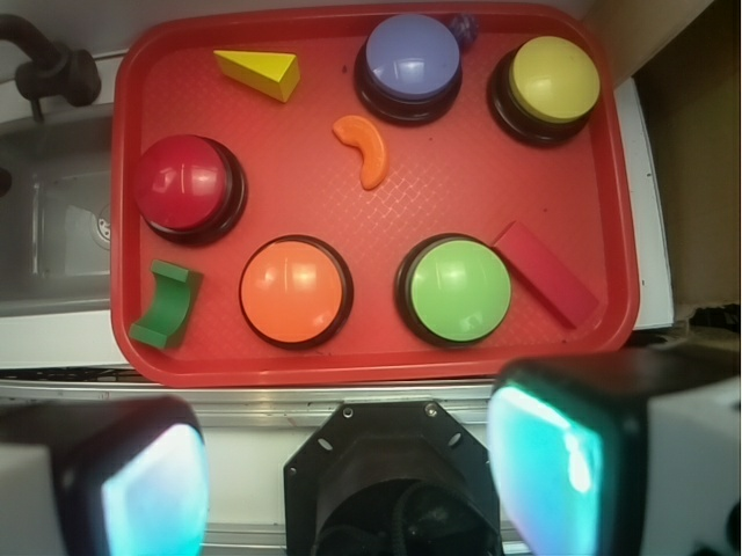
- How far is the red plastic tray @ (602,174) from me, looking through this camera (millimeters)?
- 304 millimeters.
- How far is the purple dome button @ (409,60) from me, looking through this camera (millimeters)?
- 279 millimeters.
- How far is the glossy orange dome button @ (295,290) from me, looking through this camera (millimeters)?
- 265 millimeters.
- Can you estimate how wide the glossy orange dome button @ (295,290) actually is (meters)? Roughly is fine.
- 0.08 meters.
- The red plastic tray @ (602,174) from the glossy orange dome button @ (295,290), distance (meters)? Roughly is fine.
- 0.27 meters.
